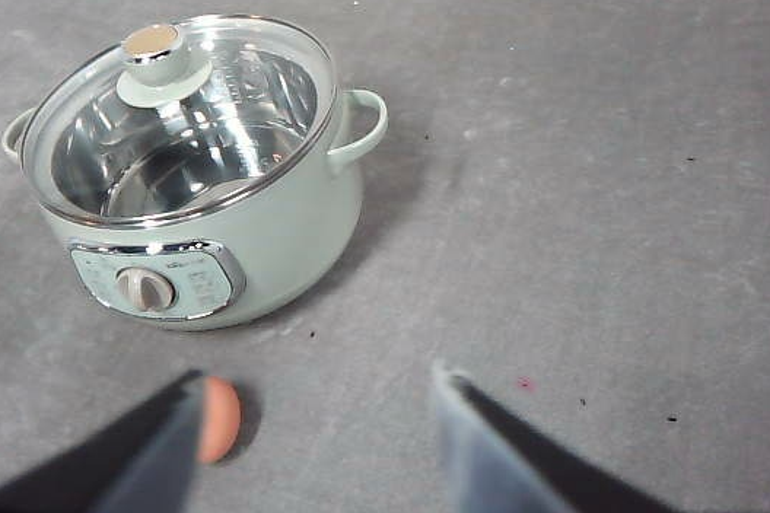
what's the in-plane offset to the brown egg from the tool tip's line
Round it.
left 7 centimetres, then down 19 centimetres
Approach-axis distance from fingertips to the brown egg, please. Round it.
24 centimetres
